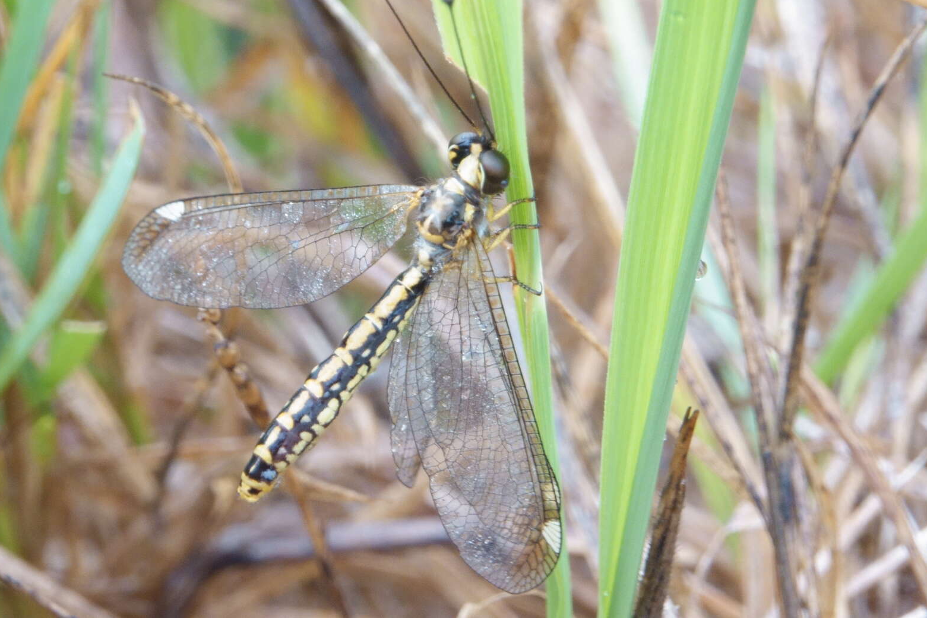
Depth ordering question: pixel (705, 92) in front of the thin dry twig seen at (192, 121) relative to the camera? yes
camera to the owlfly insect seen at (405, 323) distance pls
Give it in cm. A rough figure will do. 11
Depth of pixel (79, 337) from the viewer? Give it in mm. 107
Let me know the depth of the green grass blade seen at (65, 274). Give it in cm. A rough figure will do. 11
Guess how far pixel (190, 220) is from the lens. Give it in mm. 114
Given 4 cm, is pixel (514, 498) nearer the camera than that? no
